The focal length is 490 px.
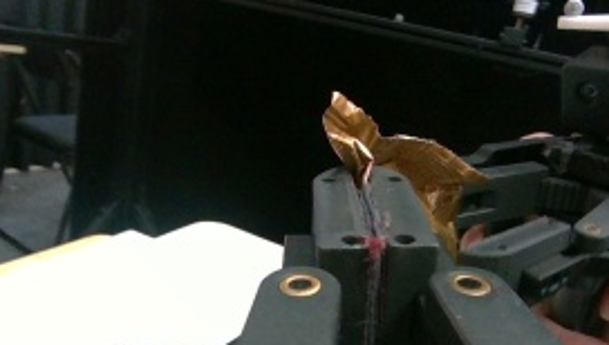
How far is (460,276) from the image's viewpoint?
73 mm

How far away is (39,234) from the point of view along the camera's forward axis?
1.821m

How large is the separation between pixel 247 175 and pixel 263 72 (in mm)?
269

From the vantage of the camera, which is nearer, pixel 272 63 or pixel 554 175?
pixel 554 175

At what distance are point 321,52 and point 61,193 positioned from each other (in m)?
1.601

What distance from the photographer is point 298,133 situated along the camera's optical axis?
3.954 feet

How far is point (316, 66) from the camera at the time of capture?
1170mm

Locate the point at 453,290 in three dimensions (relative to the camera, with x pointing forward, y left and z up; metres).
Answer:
(0.070, -0.022, -0.017)

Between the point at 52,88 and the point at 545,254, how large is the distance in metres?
2.603

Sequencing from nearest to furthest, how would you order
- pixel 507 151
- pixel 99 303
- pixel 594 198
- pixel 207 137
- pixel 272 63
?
pixel 594 198
pixel 507 151
pixel 99 303
pixel 272 63
pixel 207 137

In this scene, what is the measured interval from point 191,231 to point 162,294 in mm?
71

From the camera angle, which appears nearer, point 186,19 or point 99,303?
point 99,303

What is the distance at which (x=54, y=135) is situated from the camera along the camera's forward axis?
1.577 meters

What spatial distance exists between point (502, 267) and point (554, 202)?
8.9 cm

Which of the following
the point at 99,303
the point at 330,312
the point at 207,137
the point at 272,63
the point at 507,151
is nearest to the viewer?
the point at 330,312

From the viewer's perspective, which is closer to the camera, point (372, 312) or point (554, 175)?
point (372, 312)

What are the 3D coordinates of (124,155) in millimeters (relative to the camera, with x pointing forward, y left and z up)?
(1444, 532, 48)

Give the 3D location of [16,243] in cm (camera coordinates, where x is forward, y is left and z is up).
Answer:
(172.8, 102.6, -25.3)

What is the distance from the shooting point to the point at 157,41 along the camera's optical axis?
4.547ft

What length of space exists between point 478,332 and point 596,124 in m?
0.183

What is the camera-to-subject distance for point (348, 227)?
0.271 ft

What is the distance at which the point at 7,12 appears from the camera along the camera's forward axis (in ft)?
6.849

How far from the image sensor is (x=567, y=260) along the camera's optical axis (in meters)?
0.147
